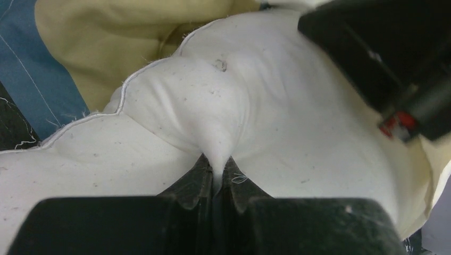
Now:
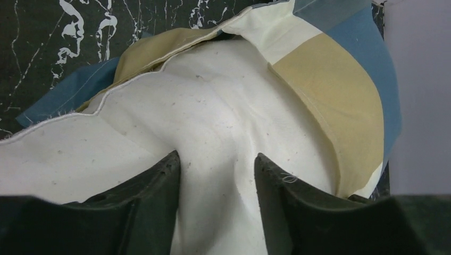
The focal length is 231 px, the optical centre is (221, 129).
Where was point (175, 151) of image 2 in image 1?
moved
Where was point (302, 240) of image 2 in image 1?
on the gripper
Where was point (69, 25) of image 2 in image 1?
out of view
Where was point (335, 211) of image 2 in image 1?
on the gripper
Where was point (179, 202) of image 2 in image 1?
moved
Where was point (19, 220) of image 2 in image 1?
on the gripper
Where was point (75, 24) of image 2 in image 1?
out of view
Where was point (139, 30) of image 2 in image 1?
out of view
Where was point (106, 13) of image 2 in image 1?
out of view
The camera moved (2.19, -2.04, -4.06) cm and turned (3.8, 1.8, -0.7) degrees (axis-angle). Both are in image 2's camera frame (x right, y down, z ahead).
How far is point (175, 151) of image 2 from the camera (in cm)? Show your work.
Same point in image 1: it moved, so can't triangulate
Estimated depth ≈ 14.2 cm
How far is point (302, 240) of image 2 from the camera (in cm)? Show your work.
Same point in image 1: it moves with the camera, so can't triangulate
Estimated depth ≈ 6.2 cm
